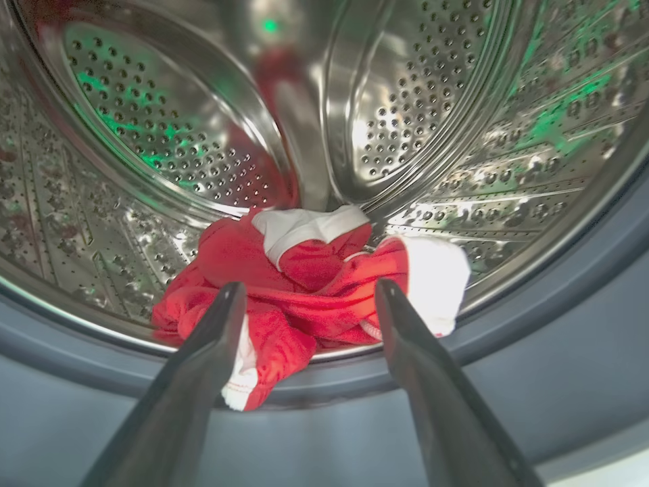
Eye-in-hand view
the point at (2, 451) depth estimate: 114 millimetres
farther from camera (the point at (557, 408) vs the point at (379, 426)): The point at (379, 426)
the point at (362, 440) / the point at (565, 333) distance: 96 millimetres
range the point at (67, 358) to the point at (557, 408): 221 millimetres
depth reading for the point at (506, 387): 134 millimetres
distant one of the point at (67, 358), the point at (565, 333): The point at (67, 358)
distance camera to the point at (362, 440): 147 millimetres
